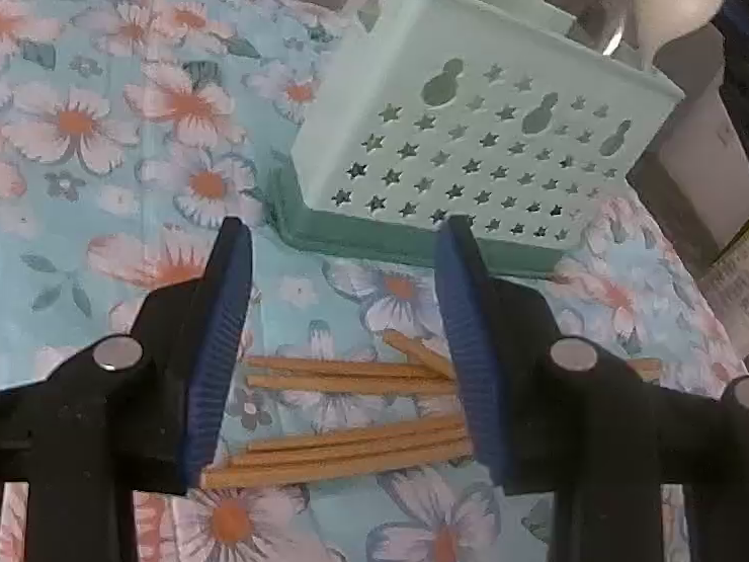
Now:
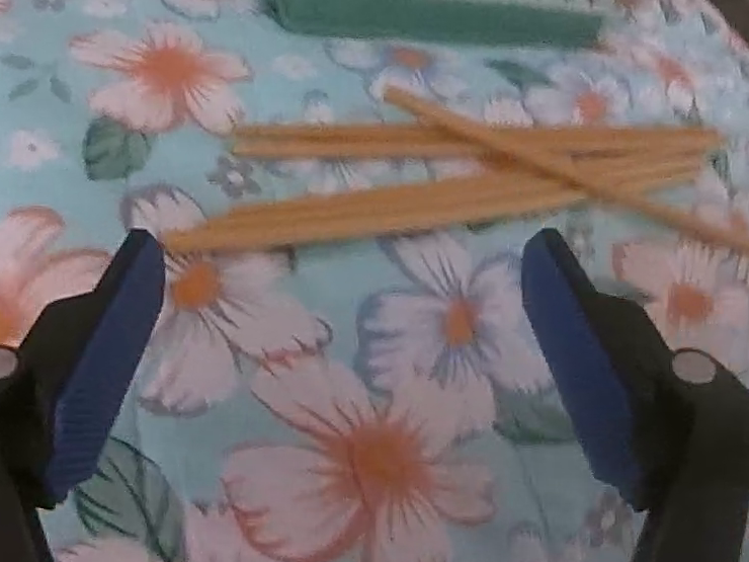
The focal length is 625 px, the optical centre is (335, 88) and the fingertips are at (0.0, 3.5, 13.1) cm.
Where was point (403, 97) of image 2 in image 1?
[398, 339]
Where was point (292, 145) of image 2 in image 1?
[298, 378]
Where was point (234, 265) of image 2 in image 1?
[259, 501]
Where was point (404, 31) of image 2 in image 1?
[390, 255]
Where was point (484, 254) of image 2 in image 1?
[462, 487]
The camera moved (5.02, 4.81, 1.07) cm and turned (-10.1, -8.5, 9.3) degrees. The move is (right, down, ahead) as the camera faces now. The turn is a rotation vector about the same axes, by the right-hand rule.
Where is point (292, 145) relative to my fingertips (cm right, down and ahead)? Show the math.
In image 1: (298, 378)
Lens distortion: large, but it has little effect on this depth
Without the rotation = (298, 378) rotated by (10.1, 8.5, -9.3) degrees = (426, 250)
Parallax in x = 426 - 292 = 134 px
Pixels from centre = 426 - 335 = 91 px
Depth = (focal length * move right - pixels from centre * move ahead) / parallax = (625 * 5.02 - 91 * 1.07) / 134 = (3137.5 - 97.37) / 134 = 3040.13 / 134 = 22.7 cm
Right of the camera = (x - centre x) * depth / focal length = (292 - 335) * 22.7 / 625 = -1.6 cm
Down from the camera = (y - centre y) * depth / focal length = (145 - 88) * 22.7 / 625 = 2.1 cm
From the fingertips = (right, down, depth) - fingertips = (-1.6, 2.1, 22.7) - (0.0, 3.5, 13.1) = (-1.6, -1.4, 9.6) cm
Is that point where the fingertips would close? no
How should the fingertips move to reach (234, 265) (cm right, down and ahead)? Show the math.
In image 1: (259, 501)
Lens distortion: large, but it has little effect on this depth
Without the rotation = (259, 501) rotated by (10.1, 8.5, -9.3) degrees = (408, 357)
Parallax in x = 408 - 234 = 174 px
Pixels from centre = 408 - 335 = 73 px
Depth = (focal length * move right - pixels from centre * move ahead) / parallax = (625 * 5.02 - 73 * 1.07) / 174 = (3137.5 - 78.11) / 174 = 3059.39 / 174 = 17.6 cm
Right of the camera ~ -3.0 cm
Down from the camera ~ 5.2 cm
From the fingertips = (right, down, depth) - fingertips = (-3.0, 5.2, 17.6) - (0.0, 3.5, 13.1) = (-3.0, 1.7, 4.5) cm
Is that point where the fingertips would close? no
